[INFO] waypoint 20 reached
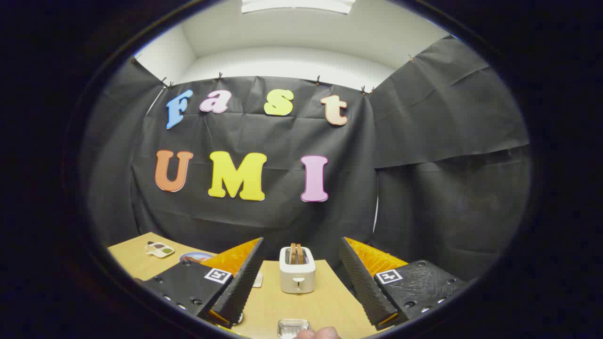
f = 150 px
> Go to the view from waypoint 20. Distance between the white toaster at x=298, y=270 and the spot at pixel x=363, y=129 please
The distance is about 1042 millimeters.
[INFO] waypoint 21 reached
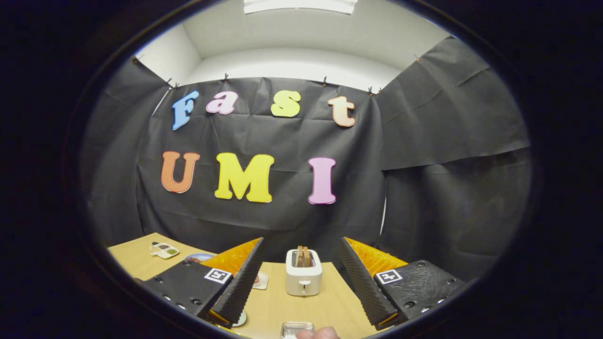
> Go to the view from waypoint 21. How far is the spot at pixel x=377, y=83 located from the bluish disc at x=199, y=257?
Close to 2042 millimeters.
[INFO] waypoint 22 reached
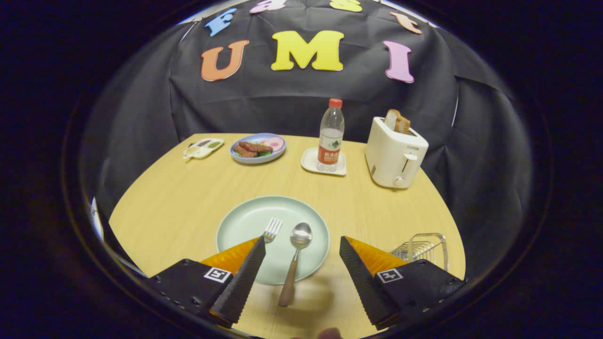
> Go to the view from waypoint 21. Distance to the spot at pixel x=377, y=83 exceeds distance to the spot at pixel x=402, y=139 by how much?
The spot at pixel x=377, y=83 is 340 millimeters farther back.
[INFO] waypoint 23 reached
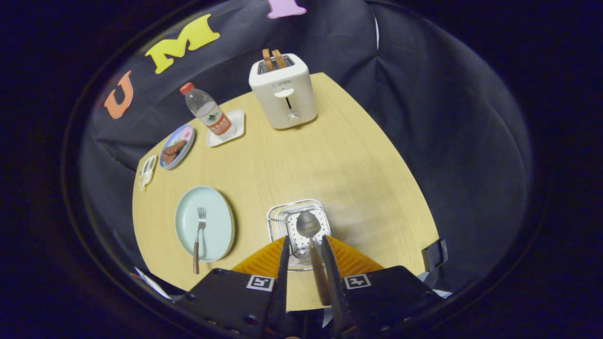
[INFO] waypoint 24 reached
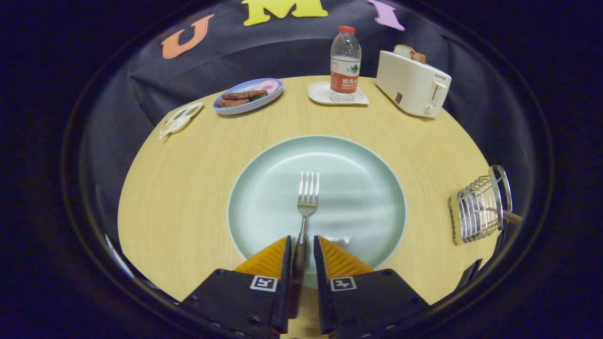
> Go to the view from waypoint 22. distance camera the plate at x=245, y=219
The camera is 271 millimeters from the plate at x=245, y=219.
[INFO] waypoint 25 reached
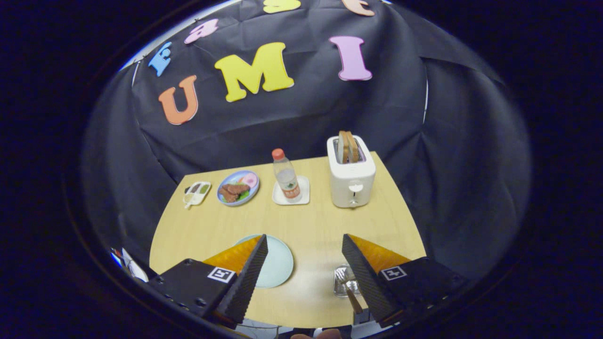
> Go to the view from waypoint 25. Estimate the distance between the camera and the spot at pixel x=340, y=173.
Around 377 millimeters.
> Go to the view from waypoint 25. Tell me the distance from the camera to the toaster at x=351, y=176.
Somewhere near 369 millimeters.
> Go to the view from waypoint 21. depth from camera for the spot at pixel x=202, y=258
The spot at pixel x=202, y=258 sits about 481 millimeters away.
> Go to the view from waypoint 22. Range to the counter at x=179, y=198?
It's about 309 millimeters away.
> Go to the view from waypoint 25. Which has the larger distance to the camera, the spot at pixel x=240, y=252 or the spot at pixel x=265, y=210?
The spot at pixel x=265, y=210 sits farther back.
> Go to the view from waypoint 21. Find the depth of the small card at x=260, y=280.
The small card at x=260, y=280 sits about 443 millimeters away.
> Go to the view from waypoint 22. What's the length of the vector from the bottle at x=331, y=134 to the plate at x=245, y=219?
roughly 289 millimeters
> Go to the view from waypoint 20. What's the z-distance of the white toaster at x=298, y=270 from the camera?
Around 373 millimeters.
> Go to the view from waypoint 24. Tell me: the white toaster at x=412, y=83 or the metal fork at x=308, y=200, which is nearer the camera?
the metal fork
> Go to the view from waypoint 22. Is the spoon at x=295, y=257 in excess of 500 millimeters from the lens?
No
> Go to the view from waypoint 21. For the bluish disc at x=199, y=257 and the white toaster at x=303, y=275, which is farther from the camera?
The bluish disc is more distant.
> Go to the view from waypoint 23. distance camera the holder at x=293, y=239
The camera is 241 millimeters from the holder at x=293, y=239.
